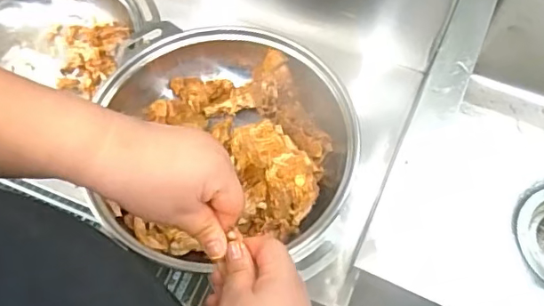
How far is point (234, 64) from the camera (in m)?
0.585
